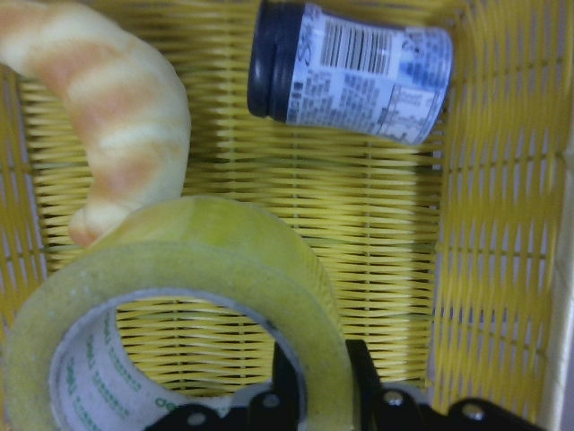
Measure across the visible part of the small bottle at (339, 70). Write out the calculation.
True size ≈ 7.6 cm
Opposite edges: (251, 55), (447, 89)
Apparent size = √((447 - 251)² + (89 - 55)²) = 199 px
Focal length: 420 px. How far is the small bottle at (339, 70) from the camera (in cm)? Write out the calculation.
Distance from the camera = focal length × true size / apparent size = 420 × 7.6 / 199 = 16.0 cm
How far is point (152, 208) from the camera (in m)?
0.14
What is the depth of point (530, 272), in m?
0.18
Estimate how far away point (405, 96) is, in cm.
16.1
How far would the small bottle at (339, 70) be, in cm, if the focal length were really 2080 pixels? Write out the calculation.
Distance from the camera = focal length × true size / apparent size = 2080 × 7.6 / 199 = 79.4 cm
